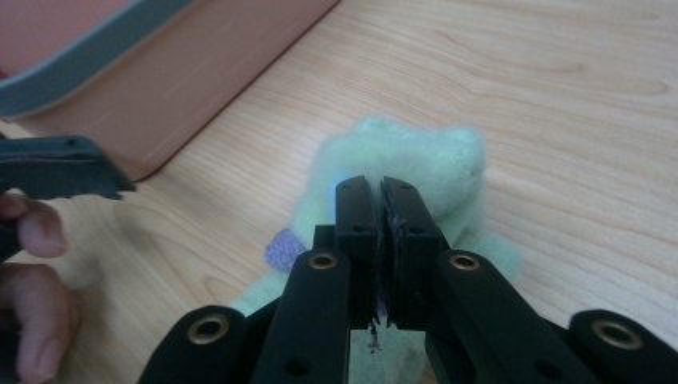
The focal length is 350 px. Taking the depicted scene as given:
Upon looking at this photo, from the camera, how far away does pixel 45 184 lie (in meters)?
0.122

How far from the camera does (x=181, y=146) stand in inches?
9.06

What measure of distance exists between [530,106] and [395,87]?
0.266 feet

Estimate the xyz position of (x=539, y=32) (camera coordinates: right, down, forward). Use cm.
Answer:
(13.5, -10.7, 23.2)

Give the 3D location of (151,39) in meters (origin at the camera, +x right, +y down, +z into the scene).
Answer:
(-0.096, -0.078, 0.178)

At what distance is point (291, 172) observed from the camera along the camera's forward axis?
0.208m

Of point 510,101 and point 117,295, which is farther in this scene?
point 510,101

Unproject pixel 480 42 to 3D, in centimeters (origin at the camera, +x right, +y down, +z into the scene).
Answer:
(9.7, -10.2, 23.7)

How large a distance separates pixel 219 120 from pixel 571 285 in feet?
0.736

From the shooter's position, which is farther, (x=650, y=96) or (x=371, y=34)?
(x=371, y=34)

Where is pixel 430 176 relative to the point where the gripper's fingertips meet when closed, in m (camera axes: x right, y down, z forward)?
(0.017, -0.011, -0.014)

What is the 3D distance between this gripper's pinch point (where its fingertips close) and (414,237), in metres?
0.046

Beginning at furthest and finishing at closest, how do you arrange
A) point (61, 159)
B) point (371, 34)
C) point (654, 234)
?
point (371, 34) → point (654, 234) → point (61, 159)

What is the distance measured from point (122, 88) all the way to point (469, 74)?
0.203 metres

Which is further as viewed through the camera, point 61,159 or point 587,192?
point 587,192

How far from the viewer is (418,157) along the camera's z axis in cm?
9.8

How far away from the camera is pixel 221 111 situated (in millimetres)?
246

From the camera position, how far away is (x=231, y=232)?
194 mm

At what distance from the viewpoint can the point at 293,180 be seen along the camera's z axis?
204 millimetres

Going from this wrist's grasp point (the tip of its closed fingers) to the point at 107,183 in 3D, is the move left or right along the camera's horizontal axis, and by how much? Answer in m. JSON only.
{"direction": "left", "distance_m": 0.091}

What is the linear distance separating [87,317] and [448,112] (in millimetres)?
231

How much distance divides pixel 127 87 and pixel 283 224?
0.359 ft

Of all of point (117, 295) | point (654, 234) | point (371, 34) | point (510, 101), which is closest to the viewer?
point (654, 234)

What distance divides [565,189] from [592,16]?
0.142 m

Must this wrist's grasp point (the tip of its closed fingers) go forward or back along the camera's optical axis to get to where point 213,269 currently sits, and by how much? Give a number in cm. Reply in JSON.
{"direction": "forward", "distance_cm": 7.1}

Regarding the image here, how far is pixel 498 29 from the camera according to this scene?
0.790 feet

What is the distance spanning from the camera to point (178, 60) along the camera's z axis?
0.646ft
